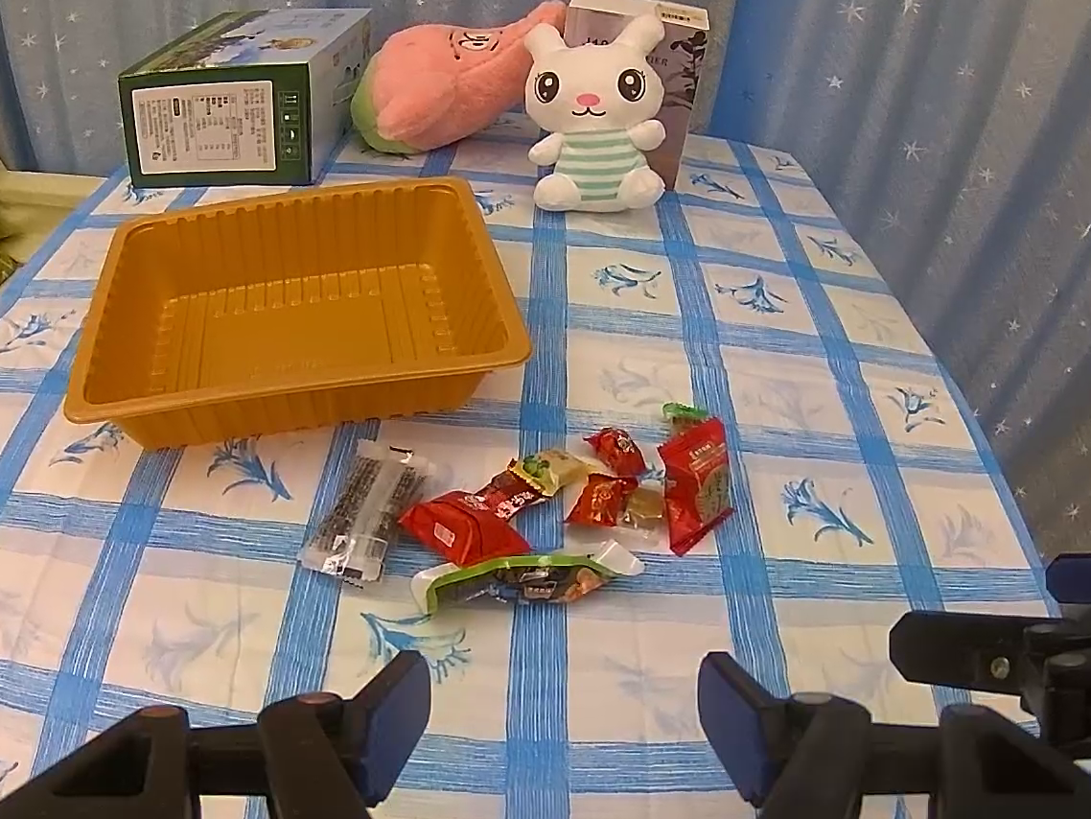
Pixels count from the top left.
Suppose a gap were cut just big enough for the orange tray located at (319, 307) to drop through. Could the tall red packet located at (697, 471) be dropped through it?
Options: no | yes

yes

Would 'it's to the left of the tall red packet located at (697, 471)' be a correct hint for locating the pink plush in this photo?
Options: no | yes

yes

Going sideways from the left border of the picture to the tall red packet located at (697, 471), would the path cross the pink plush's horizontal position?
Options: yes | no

yes

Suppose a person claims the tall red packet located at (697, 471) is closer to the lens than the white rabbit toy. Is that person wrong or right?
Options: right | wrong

right

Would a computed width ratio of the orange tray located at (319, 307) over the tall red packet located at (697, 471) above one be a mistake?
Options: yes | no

no

